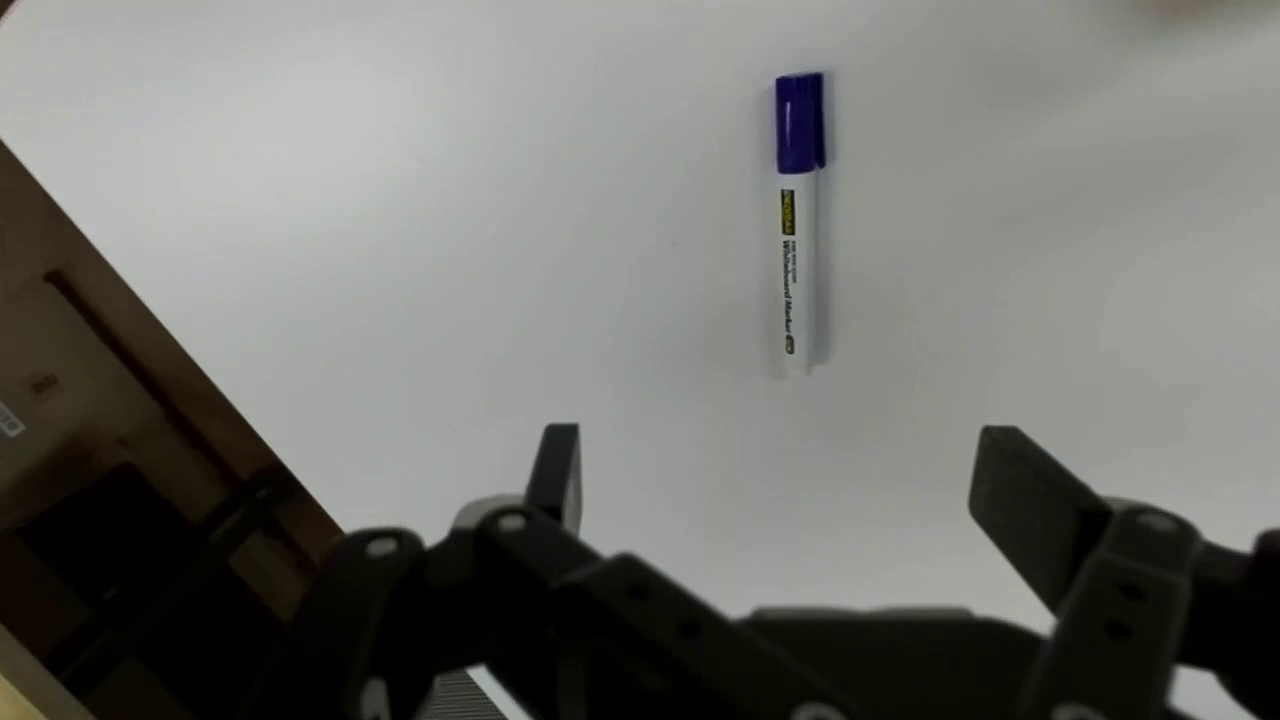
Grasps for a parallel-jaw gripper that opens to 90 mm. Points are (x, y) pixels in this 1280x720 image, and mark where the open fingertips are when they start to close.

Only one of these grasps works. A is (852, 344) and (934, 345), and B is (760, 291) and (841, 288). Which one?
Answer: B

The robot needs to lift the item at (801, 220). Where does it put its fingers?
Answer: [[758, 234], [841, 229]]

